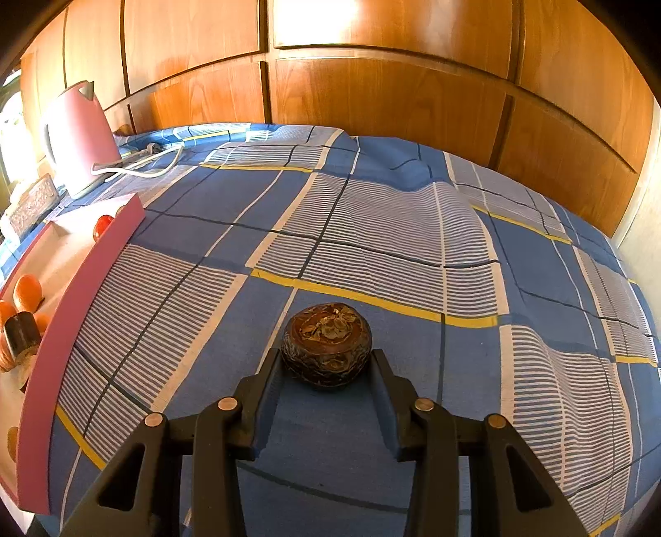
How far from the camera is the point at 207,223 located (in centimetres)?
20.7

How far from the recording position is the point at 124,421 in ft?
0.29

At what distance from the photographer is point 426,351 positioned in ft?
0.43

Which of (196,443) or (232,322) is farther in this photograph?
(232,322)

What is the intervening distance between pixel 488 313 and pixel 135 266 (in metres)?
0.27

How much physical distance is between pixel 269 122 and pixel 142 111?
0.34 m

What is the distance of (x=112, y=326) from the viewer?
12.9 cm

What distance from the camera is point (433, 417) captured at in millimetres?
68

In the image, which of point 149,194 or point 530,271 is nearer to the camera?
point 530,271

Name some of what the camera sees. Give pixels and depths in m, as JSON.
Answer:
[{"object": "dark brown wrinkled fruit", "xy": [326, 345], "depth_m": 0.109}, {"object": "blue plaid cloth", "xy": [372, 231], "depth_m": 0.198}]

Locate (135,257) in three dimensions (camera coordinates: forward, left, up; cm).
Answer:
(17.5, 16.4, 2.7)

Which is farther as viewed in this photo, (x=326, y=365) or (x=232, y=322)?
(x=232, y=322)

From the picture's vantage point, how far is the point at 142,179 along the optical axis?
29.2 centimetres

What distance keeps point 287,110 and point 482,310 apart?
414 mm

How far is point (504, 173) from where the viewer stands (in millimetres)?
321

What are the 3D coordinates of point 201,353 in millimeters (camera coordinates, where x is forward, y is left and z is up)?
(124, 68, -36)

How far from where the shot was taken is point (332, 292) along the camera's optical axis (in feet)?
0.52

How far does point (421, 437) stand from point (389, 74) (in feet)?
1.39
